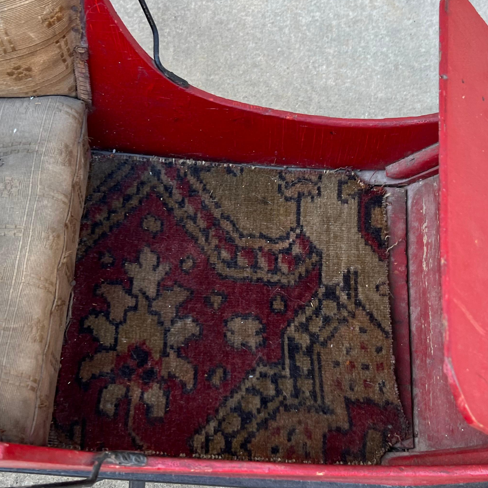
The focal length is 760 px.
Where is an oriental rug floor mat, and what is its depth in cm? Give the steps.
Position in the image: (230, 315)
Endpoints: (76, 289), (390, 342)
Size in the image = sqrt((390 - 76)^2 + (342 - 289)^2) = 318 px
Physical size: about 35.0 cm
Depth = focal length * physical size / size in the image = 760 * 35.0 / 318 = 83.6 cm
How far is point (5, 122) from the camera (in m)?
0.848
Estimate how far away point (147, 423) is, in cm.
79.6
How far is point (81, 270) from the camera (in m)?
0.862
